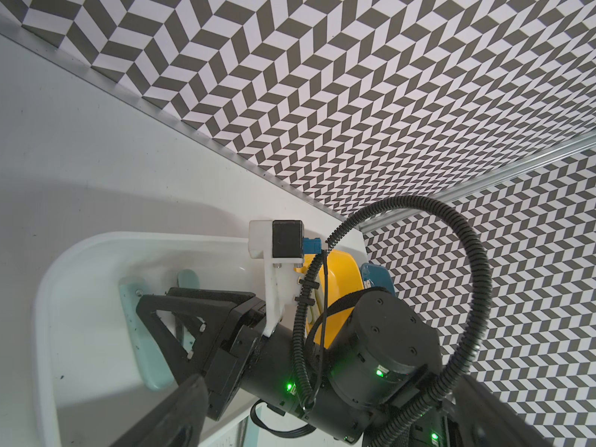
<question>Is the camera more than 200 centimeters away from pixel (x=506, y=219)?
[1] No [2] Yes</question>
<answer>1</answer>
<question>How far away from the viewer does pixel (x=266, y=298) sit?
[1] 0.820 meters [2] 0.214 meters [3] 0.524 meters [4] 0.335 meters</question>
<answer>2</answer>
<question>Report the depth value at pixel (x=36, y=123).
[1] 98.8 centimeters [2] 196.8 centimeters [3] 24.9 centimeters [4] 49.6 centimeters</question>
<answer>3</answer>
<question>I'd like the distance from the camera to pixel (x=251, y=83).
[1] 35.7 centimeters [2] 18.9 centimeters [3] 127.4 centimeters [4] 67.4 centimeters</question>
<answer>1</answer>
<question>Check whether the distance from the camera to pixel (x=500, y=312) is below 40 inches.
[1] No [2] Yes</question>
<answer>2</answer>
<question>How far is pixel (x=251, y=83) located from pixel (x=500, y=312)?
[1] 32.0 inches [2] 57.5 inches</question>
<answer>1</answer>
